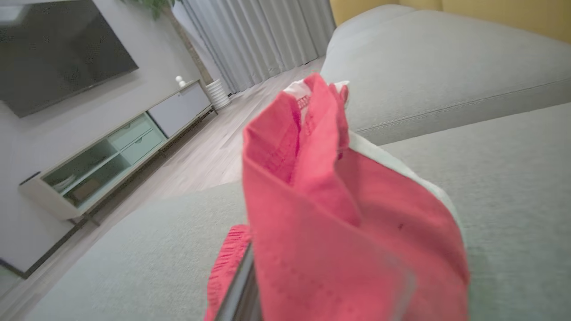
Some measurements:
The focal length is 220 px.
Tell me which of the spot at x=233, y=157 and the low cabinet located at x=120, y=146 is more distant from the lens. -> The low cabinet located at x=120, y=146, it's more distant.
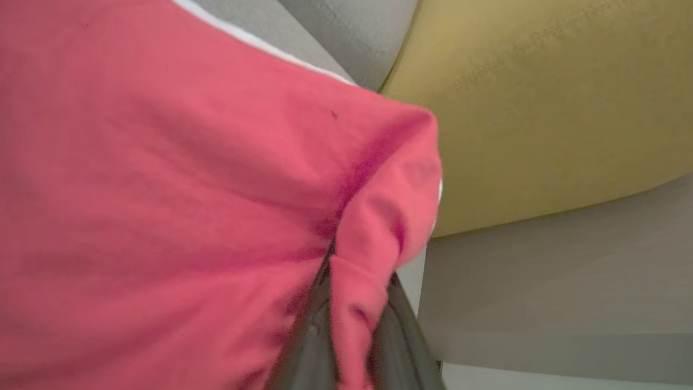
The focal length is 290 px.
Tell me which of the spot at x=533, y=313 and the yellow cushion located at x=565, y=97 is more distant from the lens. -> The spot at x=533, y=313, it's more distant.
